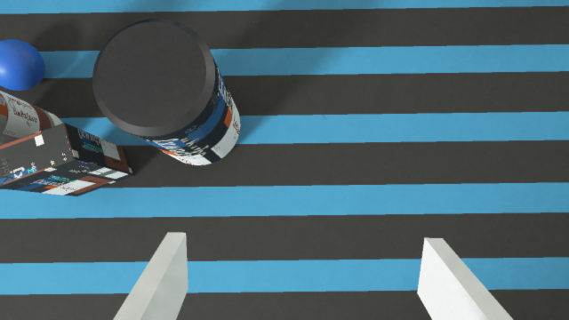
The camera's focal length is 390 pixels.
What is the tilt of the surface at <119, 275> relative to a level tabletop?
0 degrees
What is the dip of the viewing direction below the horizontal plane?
82 degrees
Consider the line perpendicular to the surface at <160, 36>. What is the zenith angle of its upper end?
0 degrees
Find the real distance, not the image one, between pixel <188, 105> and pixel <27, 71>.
7 inches
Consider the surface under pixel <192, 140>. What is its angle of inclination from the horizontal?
90 degrees
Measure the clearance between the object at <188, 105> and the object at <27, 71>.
4 inches
